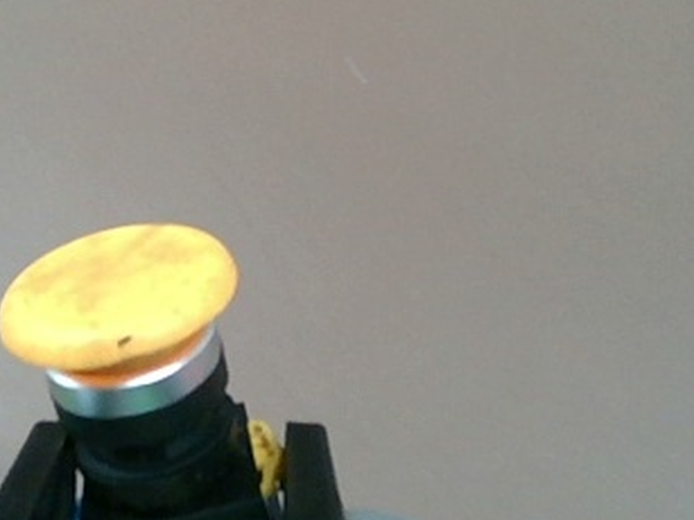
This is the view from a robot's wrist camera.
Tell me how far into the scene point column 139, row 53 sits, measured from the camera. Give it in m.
0.40m
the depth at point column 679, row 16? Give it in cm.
39cm
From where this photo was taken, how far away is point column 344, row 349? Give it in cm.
33cm
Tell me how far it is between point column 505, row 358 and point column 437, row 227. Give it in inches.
2in
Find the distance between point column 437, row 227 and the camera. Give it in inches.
14in
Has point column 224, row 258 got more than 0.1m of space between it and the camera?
Yep
